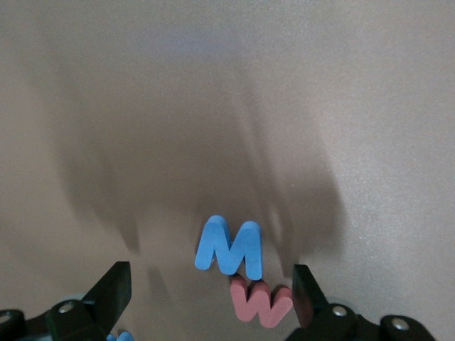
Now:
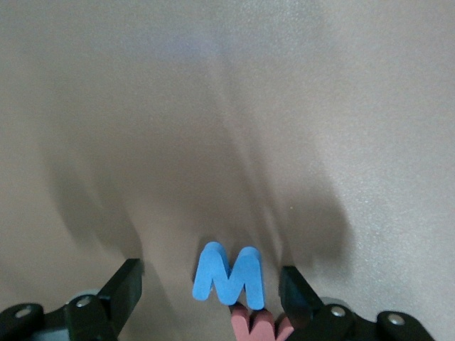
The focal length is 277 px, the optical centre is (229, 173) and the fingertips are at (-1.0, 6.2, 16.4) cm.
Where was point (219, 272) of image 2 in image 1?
[221, 244]
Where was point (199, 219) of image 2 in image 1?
[203, 195]
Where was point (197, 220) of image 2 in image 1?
[201, 196]
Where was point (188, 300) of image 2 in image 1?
[191, 269]
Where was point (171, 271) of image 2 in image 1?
[174, 242]
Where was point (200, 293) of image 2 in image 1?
[202, 263]
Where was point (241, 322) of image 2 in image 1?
[239, 291]
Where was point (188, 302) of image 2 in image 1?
[190, 272]
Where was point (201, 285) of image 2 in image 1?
[203, 256]
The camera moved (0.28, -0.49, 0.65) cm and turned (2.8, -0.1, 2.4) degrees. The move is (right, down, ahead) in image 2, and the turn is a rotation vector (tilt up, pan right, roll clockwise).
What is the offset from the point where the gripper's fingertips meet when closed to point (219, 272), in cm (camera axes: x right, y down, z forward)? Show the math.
Same point in image 1: (221, 244)
Lens distortion: small
With the camera's turn undone = (221, 244) rotated by (-2.8, 0.1, -2.4) degrees = (225, 259)
Shift in y = 259 - 272 = -13 px
Pixels from centre = 259 - 173 = 86 px
Depth = (focal length * move down - pixels from centre * move ahead) / shift = (277 * (-0.49) - 86 * 0.65) / (-13) = (-135.73 - 55.9) / (-13) = -191.63 / (-13) = 14.7 cm
Right of the camera = (x - centre x) * depth / focal length = (219 - 229) * 14.7 / 277 = -0.5 cm
Down from the camera = (y - centre y) * depth / focal length = (272 - 173) * 14.7 / 277 = 5.3 cm
From the fingertips = (right, down, depth) - fingertips = (-0.5, 5.3, 14.7) - (-1.0, 6.2, 16.4) = (0.5, -0.9, -1.7) cm
If I closed now, would that point be between the fingertips? maybe
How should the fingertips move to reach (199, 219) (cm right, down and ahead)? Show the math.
Same point in image 1: (203, 195)
Lens distortion: small, but the shift is too small to rely on once the turn is undone
Depth ~ 14.4 cm
Right of the camera = (x - centre x) * depth / focal length = (199 - 229) * 14.4 / 277 = -1.6 cm
Down from the camera = (y - centre y) * depth / focal length = (219 - 173) * 14.4 / 277 = 2.4 cm
From the fingertips = (right, down, depth) - fingertips = (-1.6, 2.4, 14.4) - (-1.0, 6.2, 16.4) = (-0.6, -3.8, -2.0) cm
If I closed now, would that point be between the fingertips? no
